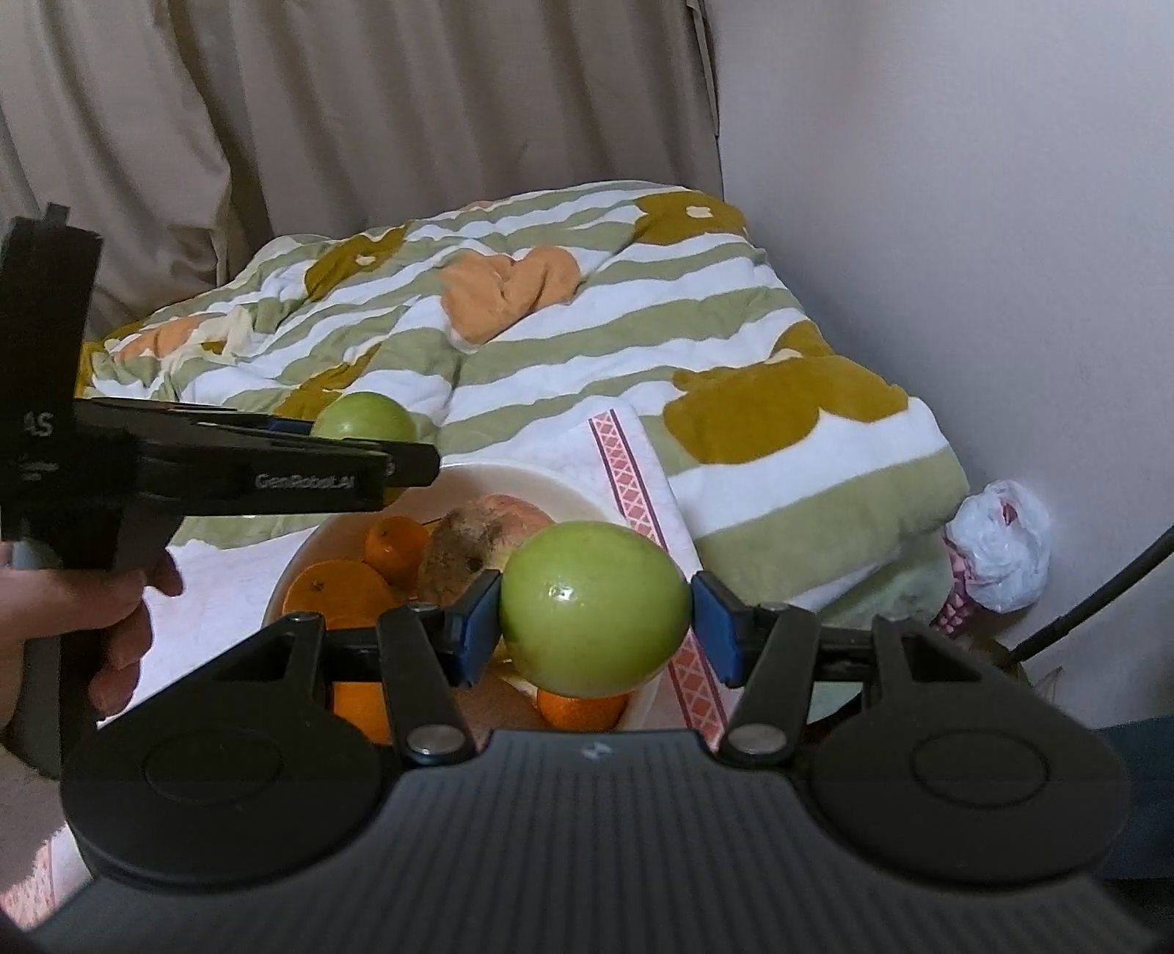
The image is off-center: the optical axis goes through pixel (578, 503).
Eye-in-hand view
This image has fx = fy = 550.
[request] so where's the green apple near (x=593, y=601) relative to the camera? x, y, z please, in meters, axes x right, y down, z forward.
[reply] [0.000, 0.033, 0.119]
